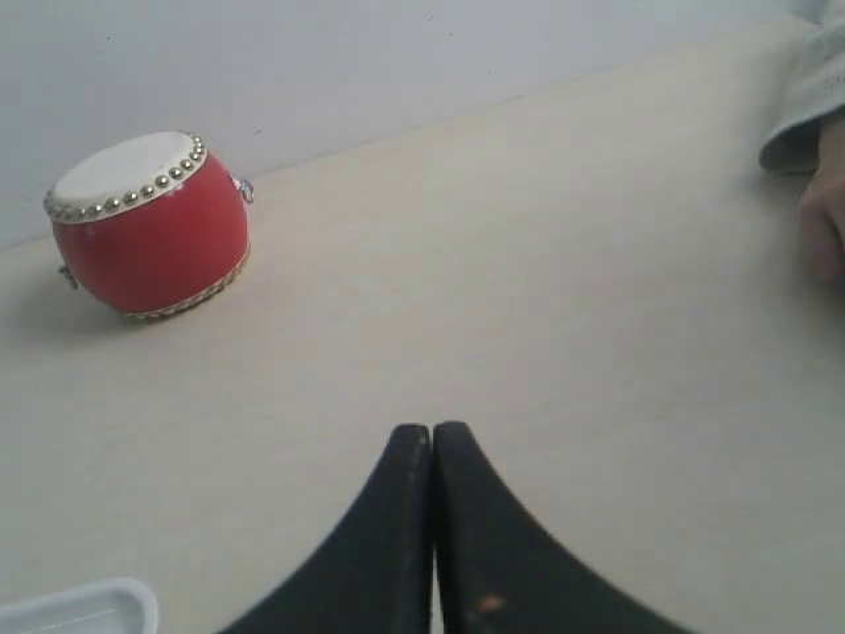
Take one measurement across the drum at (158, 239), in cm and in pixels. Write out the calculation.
True size ≈ 14.2 cm
Edges: (132, 139), (178, 312)
Apparent size = √((178 − 132)² + (312 − 139)²) = 179 px
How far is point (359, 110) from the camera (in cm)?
65.4
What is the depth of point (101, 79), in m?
0.602
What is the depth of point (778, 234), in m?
0.399
